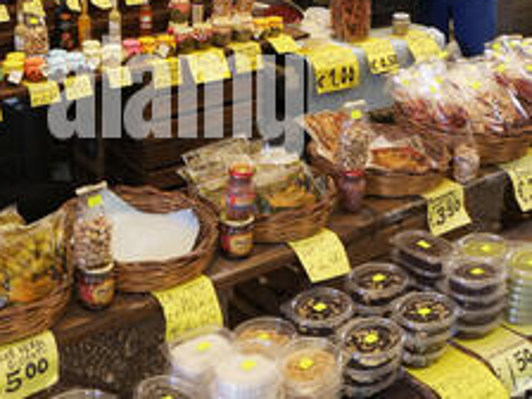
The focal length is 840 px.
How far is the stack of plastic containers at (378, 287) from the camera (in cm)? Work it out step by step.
Edges: (344, 287), (411, 287)
Physical size ≈ 16.3 cm
Size in the image = 411 - 344 = 67 px
Distance from the camera = focal length * physical size / size in the image = 840 * 16.3 / 67 = 204.4 cm
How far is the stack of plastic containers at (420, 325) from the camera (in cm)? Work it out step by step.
Edges: (422, 290), (422, 367)
Physical size ≈ 17.5 cm
Size in the image = 367 - 290 = 77 px
Distance from the camera = focal length * physical size / size in the image = 840 * 17.5 / 77 = 190.9 cm
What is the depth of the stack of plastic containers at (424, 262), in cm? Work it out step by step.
Edges: (390, 251), (451, 251)
Physical size ≈ 15.5 cm
Size in the image = 451 - 390 = 61 px
Distance from the camera = focal length * physical size / size in the image = 840 * 15.5 / 61 = 213.4 cm
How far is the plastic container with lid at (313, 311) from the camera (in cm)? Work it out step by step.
Edges: (282, 312), (354, 312)
Physical size ≈ 16.8 cm
Size in the image = 354 - 282 = 72 px
Distance from the camera = focal length * physical size / size in the image = 840 * 16.8 / 72 = 196.0 cm
